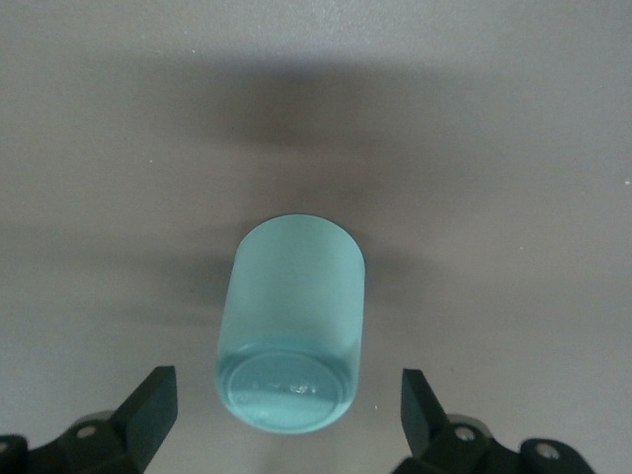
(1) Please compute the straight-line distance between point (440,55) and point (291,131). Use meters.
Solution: Approximately 0.074 m.
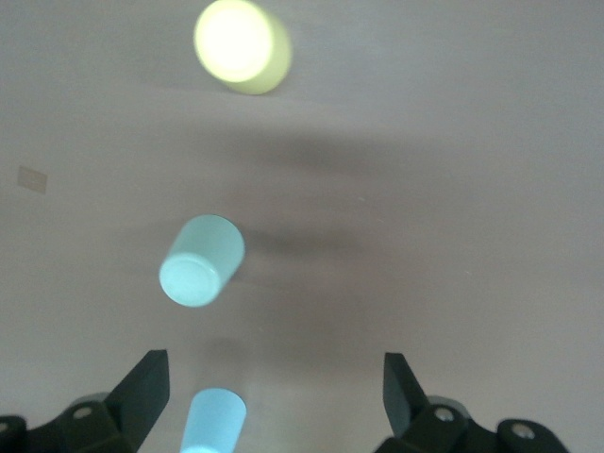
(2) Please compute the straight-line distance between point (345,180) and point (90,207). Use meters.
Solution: Approximately 0.281 m.
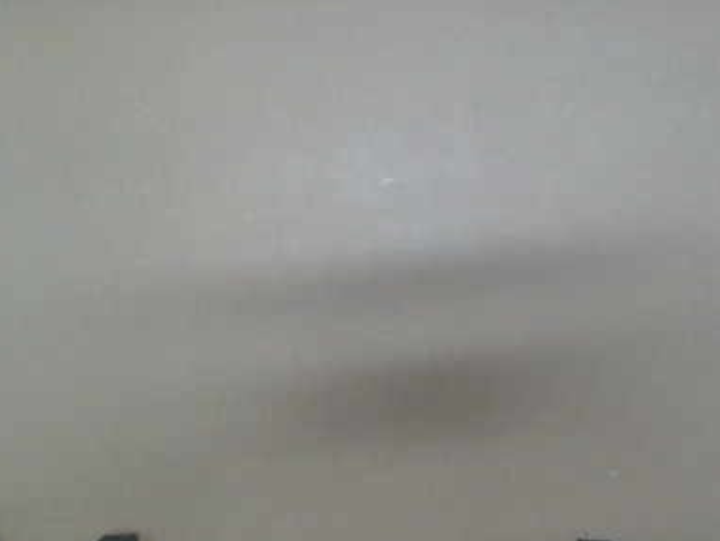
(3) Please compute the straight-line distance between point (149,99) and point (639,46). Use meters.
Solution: Approximately 0.333 m.
